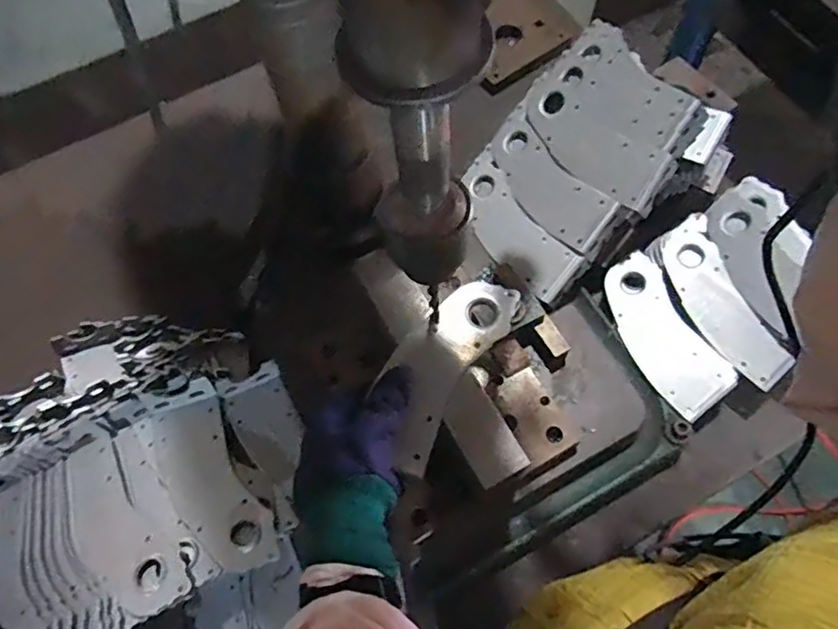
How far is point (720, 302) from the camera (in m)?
0.60
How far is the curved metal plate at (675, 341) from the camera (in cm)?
61.3
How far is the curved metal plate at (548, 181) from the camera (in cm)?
63.0
